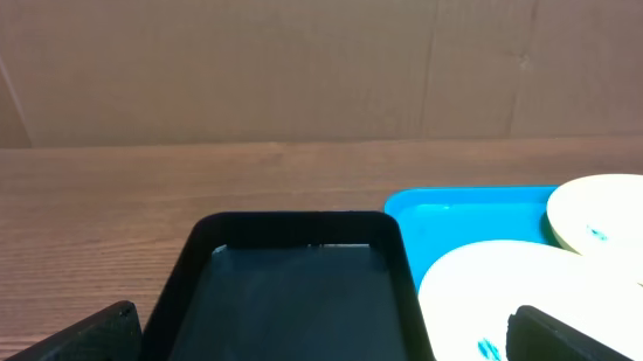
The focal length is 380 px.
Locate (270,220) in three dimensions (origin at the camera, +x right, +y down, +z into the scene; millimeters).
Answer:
(-48, 38, 362)

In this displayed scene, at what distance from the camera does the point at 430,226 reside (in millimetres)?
406

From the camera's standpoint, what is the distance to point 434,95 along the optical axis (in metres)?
0.587

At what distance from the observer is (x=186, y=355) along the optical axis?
10.75 inches

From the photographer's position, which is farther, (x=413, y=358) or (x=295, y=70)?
(x=295, y=70)

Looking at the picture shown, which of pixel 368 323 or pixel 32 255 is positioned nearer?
pixel 368 323

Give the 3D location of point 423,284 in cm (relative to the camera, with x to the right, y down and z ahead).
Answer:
(8.0, 8.2, 29.5)

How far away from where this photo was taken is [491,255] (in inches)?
12.94

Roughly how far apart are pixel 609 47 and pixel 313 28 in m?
0.436

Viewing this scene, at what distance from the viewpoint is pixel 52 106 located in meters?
0.604

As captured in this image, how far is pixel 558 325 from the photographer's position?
7.8cm

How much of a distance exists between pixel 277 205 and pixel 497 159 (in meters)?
0.327

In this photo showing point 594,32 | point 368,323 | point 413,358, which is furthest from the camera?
point 594,32

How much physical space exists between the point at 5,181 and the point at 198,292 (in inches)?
15.65

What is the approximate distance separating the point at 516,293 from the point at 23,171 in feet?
2.126

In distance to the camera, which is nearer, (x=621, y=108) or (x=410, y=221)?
(x=410, y=221)

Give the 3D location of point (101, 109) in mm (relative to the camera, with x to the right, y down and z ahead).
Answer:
(-349, -113, 605)

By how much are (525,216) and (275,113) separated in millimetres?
382

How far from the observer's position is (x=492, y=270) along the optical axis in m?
0.322

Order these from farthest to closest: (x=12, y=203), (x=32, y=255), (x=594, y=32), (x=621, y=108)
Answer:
(x=621, y=108) > (x=594, y=32) > (x=12, y=203) > (x=32, y=255)

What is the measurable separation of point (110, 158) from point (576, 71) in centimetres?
72.3

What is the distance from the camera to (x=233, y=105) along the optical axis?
59.8cm

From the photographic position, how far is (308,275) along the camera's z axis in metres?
0.344
